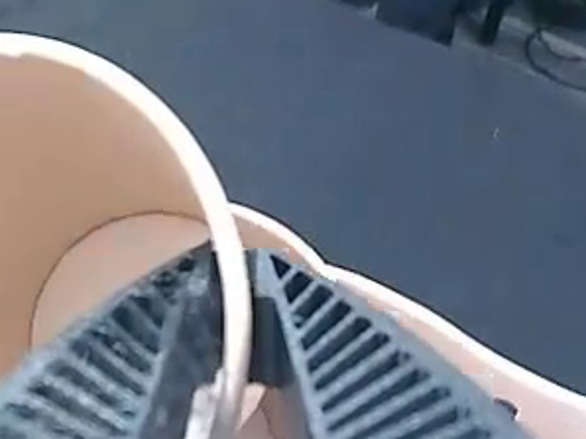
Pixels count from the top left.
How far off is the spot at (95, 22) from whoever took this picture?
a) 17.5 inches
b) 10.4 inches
a)
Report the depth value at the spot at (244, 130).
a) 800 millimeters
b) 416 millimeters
b)
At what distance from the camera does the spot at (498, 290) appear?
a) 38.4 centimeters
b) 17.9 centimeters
a)
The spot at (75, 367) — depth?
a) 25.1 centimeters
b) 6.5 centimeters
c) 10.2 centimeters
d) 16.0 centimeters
c)
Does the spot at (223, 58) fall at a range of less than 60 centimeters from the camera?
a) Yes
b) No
a)
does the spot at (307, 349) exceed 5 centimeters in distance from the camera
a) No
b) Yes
b)
